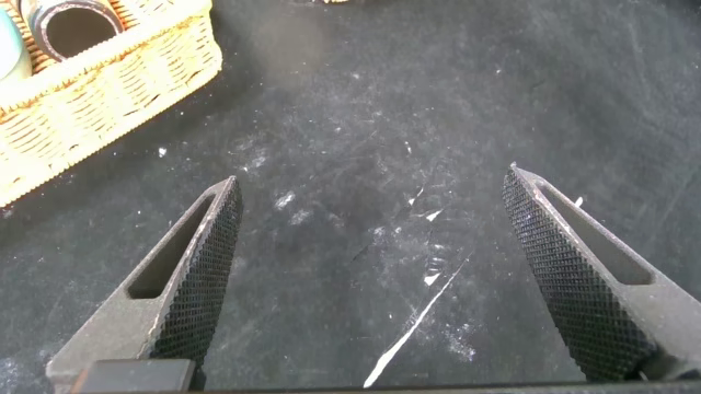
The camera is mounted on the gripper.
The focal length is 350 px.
Question: Depth reading at the surface at (349, 166)?
Answer: 26.2 cm

Question: I'd like the distance from the camera to the surface at (256, 132).
Answer: 25.8 cm

Question: Which one is closer up, the surface at (118, 261) or the surface at (489, 268)?
Answer: The surface at (118, 261)

Question: What's the as-the-crow-flies distance from the surface at (323, 289) to the surface at (256, 132)?
Answer: 12.2 cm

